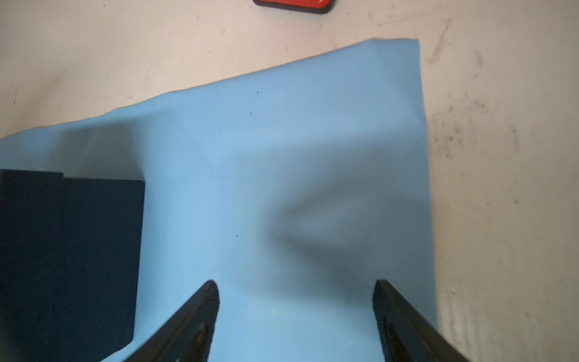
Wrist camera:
<question>Now determine: pixel (73, 17) or pixel (245, 259), which is farther from the camera? Answer in a sentence.</question>
<answer>Pixel (73, 17), it's more distant.</answer>
<question>For my depth test, please say which of pixel (115, 126) and pixel (347, 236) is the farther object. Answer in a sentence.</question>
<answer>The farther one is pixel (115, 126).</answer>
<question>Nearer to camera: pixel (92, 258), or pixel (516, 106)? Answer in a sentence.</question>
<answer>It looks like pixel (516, 106) is nearer.</answer>
<question>Under 70 mm from the camera, pixel (101, 309)?</question>
<answer>no</answer>
<question>What's the as-the-crow-flies distance from pixel (245, 259) to pixel (92, 258) (mm)? A rough figure will do. Tell me briefly.</question>
<answer>105 mm</answer>
<question>Distance of pixel (101, 309) relative to pixel (516, 106) (mm)? A rough figure will do. Tell me briefly.</question>
<answer>Around 270 mm.</answer>
